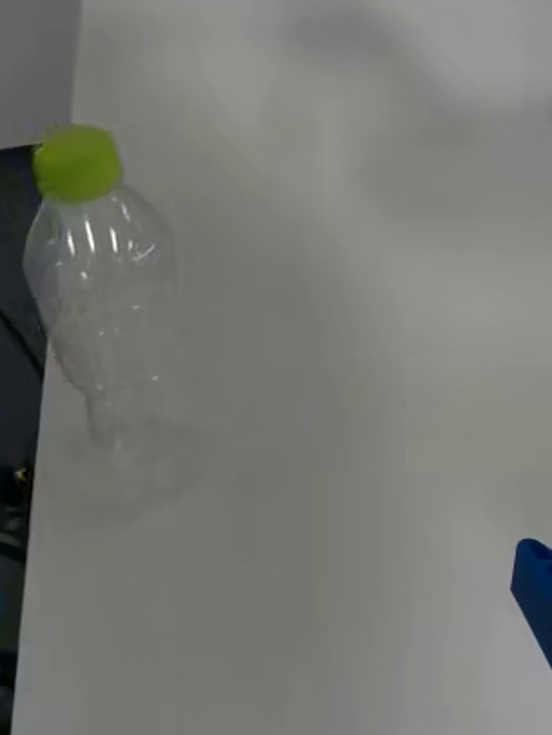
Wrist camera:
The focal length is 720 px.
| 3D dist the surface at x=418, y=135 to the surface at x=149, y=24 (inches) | 15.1 |
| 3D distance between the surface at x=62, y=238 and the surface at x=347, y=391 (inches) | 8.9 |
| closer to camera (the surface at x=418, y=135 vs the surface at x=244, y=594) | surface at x=244, y=594 |
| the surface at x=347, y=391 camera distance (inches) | 17.5 |
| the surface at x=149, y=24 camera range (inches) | 32.6 |
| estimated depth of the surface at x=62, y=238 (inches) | 10.7 |
